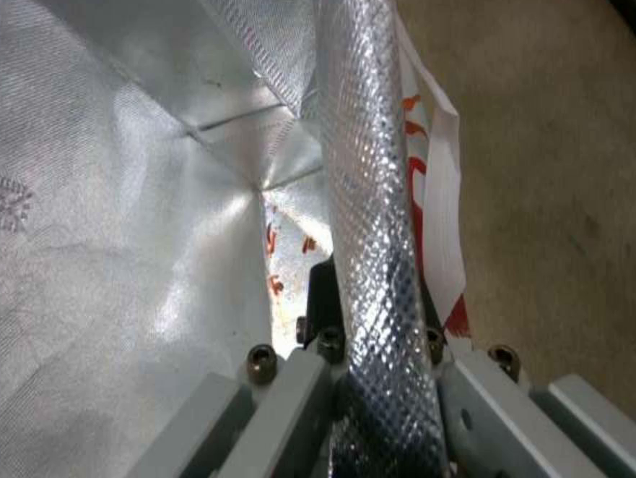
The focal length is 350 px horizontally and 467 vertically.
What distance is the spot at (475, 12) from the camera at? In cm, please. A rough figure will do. The camera is 101 centimeters from the spot at (475, 12).
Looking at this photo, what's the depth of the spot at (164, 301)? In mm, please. It's about 254 millimeters away.
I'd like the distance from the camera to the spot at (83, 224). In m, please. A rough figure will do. The camera is 0.22 meters from the spot at (83, 224).
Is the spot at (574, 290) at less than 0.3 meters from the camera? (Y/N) N
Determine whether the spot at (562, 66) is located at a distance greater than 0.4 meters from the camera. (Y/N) Y
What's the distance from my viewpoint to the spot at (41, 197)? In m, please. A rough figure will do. Its depth is about 0.21 meters.
